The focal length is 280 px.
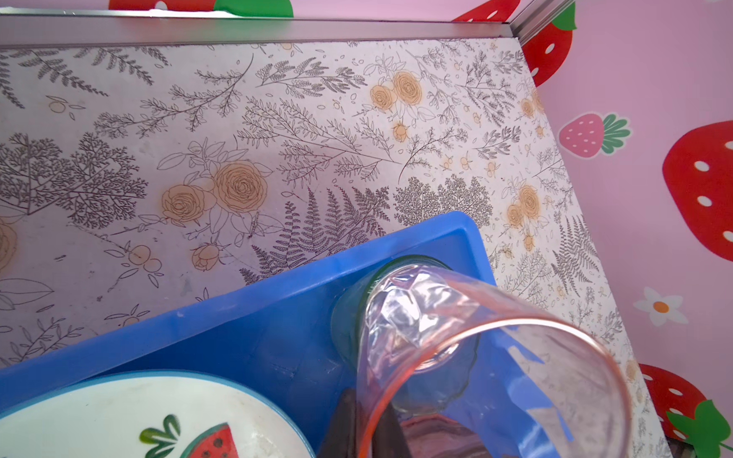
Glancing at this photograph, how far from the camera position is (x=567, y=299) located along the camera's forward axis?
1.281 feet

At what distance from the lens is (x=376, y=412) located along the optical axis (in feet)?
0.25

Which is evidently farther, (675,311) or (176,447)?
(675,311)

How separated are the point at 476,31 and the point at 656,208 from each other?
14.38 inches

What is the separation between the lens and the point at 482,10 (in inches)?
16.90

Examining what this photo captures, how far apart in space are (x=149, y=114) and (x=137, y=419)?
188 mm

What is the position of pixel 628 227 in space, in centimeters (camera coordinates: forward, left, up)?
(45.7, -42.4, 0.2)

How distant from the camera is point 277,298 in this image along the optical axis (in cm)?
13.0

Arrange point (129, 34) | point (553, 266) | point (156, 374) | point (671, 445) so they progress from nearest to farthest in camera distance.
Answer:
point (156, 374), point (129, 34), point (553, 266), point (671, 445)

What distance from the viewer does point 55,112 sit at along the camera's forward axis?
186 mm

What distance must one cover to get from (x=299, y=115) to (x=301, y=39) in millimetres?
80

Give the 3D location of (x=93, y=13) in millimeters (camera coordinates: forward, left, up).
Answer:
(220, 207, 153)

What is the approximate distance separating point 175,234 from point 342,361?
0.510 ft

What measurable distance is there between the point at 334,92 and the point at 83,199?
0.695ft

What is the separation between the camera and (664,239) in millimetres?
425

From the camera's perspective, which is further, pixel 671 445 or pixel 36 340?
pixel 671 445

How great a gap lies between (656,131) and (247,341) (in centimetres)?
57.4

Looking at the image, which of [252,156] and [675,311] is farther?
[675,311]

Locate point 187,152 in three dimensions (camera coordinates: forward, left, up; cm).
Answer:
(21.6, 13.6, 5.4)

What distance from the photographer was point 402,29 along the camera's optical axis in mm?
361

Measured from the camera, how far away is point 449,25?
409 mm

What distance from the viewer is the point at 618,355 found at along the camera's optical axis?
16.58 inches

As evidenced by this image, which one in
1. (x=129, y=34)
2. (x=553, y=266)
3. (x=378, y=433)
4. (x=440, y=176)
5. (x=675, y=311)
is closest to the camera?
(x=378, y=433)
